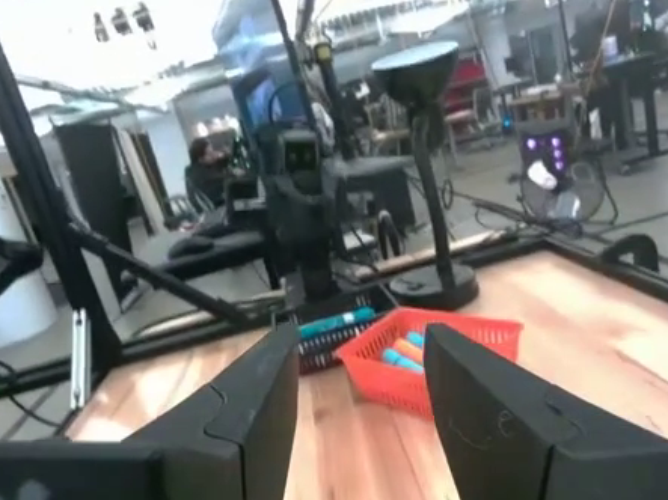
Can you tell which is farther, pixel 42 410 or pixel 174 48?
pixel 174 48

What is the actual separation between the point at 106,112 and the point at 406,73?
3.961 meters

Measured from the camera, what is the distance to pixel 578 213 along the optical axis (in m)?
3.342

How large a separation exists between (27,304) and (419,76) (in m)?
3.899

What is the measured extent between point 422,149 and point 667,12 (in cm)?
428.1

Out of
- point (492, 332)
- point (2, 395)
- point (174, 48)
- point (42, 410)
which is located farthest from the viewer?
point (174, 48)

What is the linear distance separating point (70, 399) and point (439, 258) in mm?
581

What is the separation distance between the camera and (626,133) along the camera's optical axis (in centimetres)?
402.4

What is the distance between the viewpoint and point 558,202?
11.148 ft

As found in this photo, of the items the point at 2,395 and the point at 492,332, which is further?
the point at 2,395

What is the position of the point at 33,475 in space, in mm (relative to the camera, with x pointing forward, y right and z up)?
(35, -22, -17)

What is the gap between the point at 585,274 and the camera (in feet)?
2.167

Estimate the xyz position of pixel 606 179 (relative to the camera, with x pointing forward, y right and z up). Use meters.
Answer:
(3.802, 2.085, 0.536)

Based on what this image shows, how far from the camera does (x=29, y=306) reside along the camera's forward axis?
364.0cm

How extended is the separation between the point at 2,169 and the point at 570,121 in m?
4.550

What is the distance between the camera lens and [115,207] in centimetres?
337.9

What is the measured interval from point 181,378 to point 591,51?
176.73 inches

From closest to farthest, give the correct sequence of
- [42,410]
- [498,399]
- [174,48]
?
[498,399] → [42,410] → [174,48]

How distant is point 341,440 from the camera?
450 millimetres

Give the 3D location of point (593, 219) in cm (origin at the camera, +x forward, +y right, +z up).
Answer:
(331.7, 173.0, 20.6)

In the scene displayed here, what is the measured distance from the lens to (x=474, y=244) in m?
0.846

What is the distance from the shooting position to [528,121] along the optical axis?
4261 mm

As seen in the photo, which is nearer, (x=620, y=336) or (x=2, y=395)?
(x=620, y=336)
